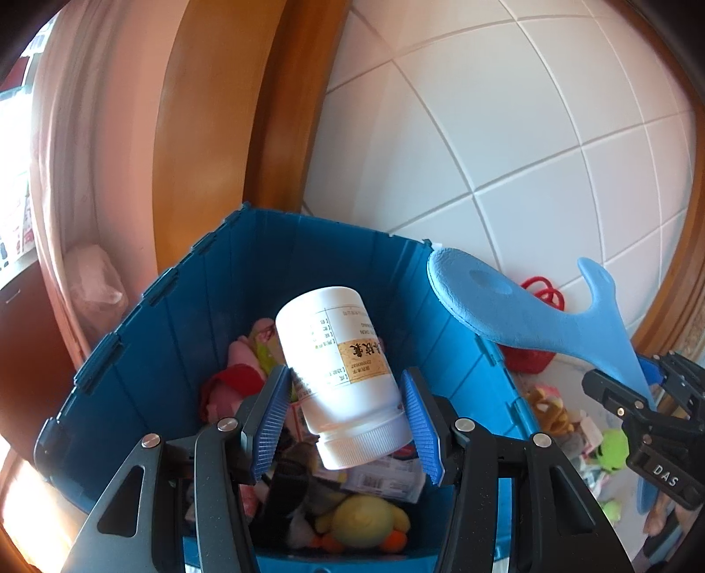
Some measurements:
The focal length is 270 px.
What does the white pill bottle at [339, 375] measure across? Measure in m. 0.039 metres.
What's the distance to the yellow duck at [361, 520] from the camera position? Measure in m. 0.224 metres.
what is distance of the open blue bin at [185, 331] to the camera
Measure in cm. 29.5 centimetres.
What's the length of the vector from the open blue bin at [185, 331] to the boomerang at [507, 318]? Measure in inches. 13.1 inches.
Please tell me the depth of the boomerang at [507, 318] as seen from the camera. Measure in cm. 10.9 centimetres.
